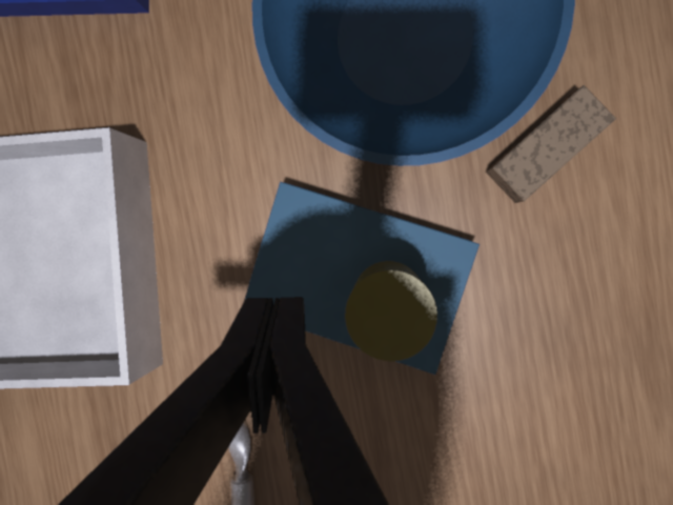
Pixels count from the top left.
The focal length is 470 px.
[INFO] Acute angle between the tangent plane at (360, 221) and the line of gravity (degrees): 90
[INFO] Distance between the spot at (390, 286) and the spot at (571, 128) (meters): 0.131
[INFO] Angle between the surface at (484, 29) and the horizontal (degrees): 40
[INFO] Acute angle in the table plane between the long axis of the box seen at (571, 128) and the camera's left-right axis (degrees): 43
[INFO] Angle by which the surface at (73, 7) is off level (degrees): 90
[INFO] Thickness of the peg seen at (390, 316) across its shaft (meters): 0.036
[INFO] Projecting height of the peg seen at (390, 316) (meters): 0.061
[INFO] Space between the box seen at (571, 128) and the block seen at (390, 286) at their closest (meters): 0.031
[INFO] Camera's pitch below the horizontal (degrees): 84
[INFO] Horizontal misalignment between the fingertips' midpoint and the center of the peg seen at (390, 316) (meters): 0.036
